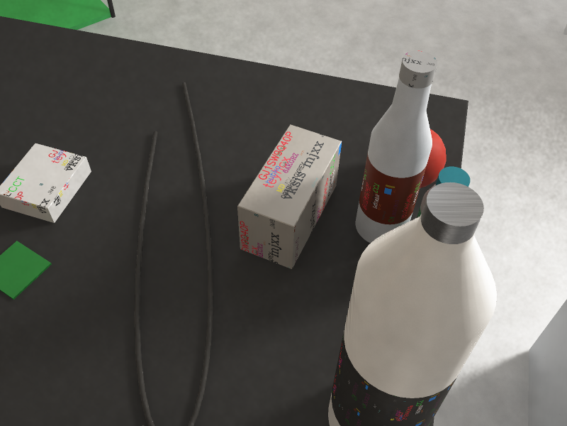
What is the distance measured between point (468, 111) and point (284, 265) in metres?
1.28

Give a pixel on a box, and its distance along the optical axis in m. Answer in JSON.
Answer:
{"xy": [288, 196], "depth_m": 0.629}

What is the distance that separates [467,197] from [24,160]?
1.865 ft

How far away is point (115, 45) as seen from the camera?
0.91m

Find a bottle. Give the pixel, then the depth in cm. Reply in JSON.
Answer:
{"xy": [414, 315], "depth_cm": 35.2}

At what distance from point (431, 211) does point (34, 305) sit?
1.538 feet

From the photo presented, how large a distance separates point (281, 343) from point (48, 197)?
1.016 feet

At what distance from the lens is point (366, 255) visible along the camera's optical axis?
0.39 metres

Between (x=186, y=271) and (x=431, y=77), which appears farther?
(x=186, y=271)

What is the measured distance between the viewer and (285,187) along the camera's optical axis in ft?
2.09

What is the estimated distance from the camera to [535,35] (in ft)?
6.58

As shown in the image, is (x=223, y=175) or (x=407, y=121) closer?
(x=407, y=121)

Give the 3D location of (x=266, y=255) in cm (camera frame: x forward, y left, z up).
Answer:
(66.6, 1.9, -4.6)

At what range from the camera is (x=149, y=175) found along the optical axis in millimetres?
741

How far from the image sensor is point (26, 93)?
2.742 ft

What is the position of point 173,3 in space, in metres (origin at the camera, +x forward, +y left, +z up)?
(2.082, 0.375, 0.711)

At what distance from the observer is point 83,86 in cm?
84.6

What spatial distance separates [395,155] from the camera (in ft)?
1.90
